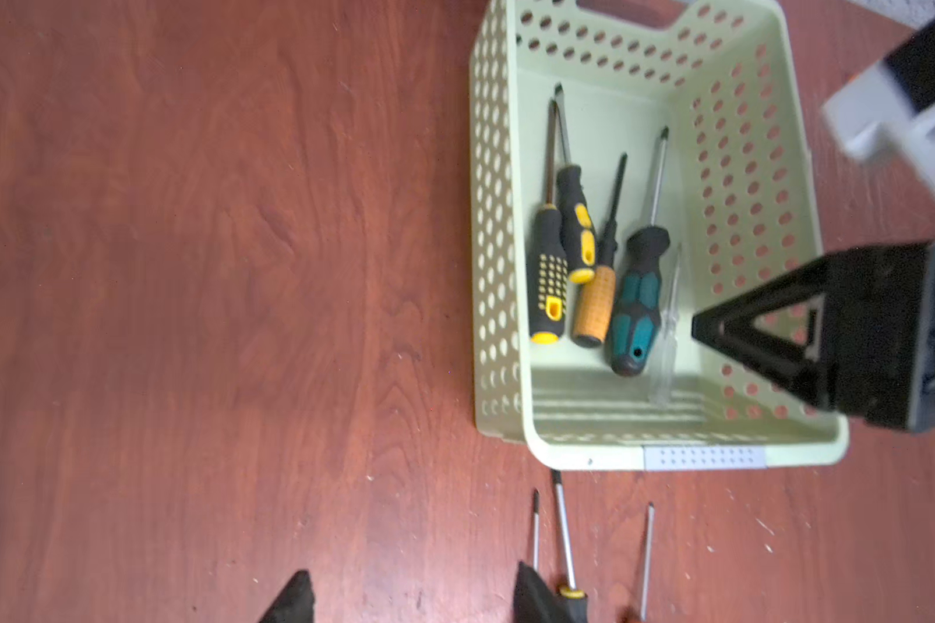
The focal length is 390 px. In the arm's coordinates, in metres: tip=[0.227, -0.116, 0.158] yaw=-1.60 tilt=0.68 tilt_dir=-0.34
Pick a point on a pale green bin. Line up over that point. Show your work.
Pale green bin: pixel (703, 76)
Where the gripper would land: (354, 493)
Error right in the picture ≈ 0.268 m
Error up in the picture ≈ 0.296 m
Picture right, in the arm's axes = (cos(yaw), sin(yaw)) = (cos(-1.60), sin(-1.60)) = (-0.029, -1.000)
Picture up, in the arm's axes = (-sin(yaw), cos(yaw)) = (1.000, -0.029)
Move = error right × picture right + error up × picture up = 0.268 × (-0.029, -1.000) + 0.296 × (1.000, -0.029) = (0.288, -0.277) m
Target = tip + move = (0.227, -0.116) + (0.288, -0.277) = (0.515, -0.393) m
Length of the move = √(0.288² + (-0.277)²) = 0.400 m
Lined up before the move (within 0.02 m)? 0.400 ≥ 0.02, so no
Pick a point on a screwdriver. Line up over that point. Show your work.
Screwdriver: pixel (595, 304)
Where the gripper would land: (354, 493)
Error right in the picture ≈ 0.166 m
Error up in the picture ≈ 0.117 m
Picture right, in the arm's axes = (cos(yaw), sin(yaw)) = (cos(-1.60), sin(-1.60)) = (-0.029, -1.000)
Picture up, in the arm's axes = (-sin(yaw), cos(yaw)) = (1.000, -0.029)
Move = error right × picture right + error up × picture up = 0.166 × (-0.029, -1.000) + 0.117 × (1.000, -0.029) = (0.112, -0.169) m
Target = tip + move = (0.227, -0.116) + (0.112, -0.169) = (0.339, -0.285) m
Length of the move = √(0.112² + (-0.169)²) = 0.203 m
Lined up before the move (within 0.02 m)? 0.203 ≥ 0.02, so no
